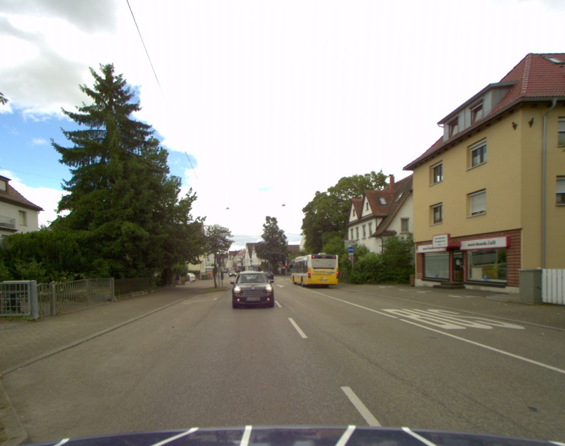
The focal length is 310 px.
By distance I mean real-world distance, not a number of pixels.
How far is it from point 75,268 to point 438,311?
19053mm

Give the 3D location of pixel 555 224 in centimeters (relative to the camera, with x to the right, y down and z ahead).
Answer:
(1282, 25, 1627)

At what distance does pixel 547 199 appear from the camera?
16305 millimetres

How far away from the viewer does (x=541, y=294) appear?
38.9ft

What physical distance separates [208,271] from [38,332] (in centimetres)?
5320

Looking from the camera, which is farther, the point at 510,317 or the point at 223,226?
the point at 223,226

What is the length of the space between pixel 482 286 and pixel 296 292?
10.8 metres

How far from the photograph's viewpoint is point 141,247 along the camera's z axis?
61.7ft

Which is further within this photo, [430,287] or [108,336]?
[430,287]

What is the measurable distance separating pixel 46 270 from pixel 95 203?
5.07 metres

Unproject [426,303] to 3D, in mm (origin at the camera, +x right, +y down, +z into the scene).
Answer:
(6363, 3678, 14056)

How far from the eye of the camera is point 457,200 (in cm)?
2072

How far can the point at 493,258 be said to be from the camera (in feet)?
73.6

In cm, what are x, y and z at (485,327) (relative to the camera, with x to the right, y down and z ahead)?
(551, 291, 868)

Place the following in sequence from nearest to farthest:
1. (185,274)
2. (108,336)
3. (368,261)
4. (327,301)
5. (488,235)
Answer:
(108,336) < (327,301) < (488,235) < (368,261) < (185,274)

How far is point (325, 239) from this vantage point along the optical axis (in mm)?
44678

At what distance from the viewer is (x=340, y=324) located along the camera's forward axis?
8.80 m

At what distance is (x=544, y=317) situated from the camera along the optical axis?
9.70 m

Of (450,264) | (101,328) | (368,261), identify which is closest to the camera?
(101,328)

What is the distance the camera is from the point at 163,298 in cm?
1846

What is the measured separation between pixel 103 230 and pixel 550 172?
2389 centimetres

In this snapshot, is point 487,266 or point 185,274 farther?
point 185,274

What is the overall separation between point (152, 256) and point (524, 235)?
21.1 metres
